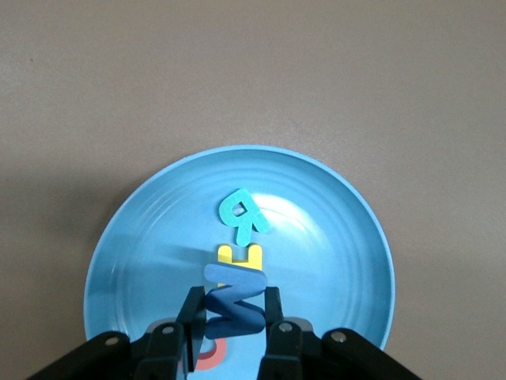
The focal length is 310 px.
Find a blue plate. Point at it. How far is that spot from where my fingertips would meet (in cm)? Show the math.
Where the fingertips would meet: at (234, 302), depth ≈ 16.4 cm
Blue plate: at (327, 259), depth ≈ 21.6 cm
Forward = object depth - fingertip depth = 21.6 - 16.4 = 5.2 cm
Right of the fingertips ≈ 6.2 cm
Down from the fingertips ≈ -1.2 cm
Total distance = √(forward² + right² + down²) = √(5.2² + 6.2² + (-1.2)²) = 8.2 cm
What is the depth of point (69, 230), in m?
0.19
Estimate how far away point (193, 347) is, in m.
0.13
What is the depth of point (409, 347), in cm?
23.6
